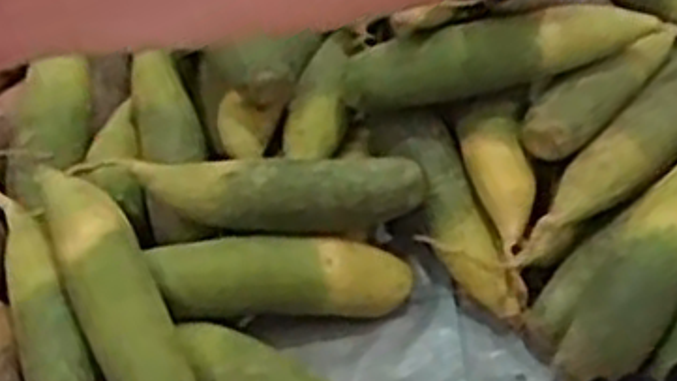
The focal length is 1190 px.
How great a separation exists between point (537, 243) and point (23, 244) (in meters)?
0.376

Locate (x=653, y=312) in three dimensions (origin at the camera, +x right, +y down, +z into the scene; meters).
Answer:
(0.215, 0.083, 0.824)

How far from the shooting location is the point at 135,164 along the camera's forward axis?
91.9 centimetres

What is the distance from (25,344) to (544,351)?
36.8cm

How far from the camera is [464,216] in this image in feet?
2.999

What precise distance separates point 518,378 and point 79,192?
34.5cm

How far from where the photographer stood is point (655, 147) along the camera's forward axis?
903mm

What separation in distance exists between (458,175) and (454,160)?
0.012 m

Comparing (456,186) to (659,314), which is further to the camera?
(456,186)

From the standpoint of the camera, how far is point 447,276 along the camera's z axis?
92.8 centimetres

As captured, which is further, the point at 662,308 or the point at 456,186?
the point at 456,186

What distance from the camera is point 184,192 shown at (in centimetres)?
89.8

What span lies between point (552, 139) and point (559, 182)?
0.107 feet

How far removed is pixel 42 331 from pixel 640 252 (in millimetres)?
415

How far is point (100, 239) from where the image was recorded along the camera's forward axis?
83.0 centimetres

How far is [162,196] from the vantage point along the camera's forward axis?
911 mm

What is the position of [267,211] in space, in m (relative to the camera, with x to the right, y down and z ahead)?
(-0.052, 0.015, 0.873)

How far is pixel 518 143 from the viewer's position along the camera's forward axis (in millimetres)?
906

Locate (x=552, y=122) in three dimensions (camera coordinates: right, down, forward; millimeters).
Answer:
(159, -50, 893)

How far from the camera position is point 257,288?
2.880 feet
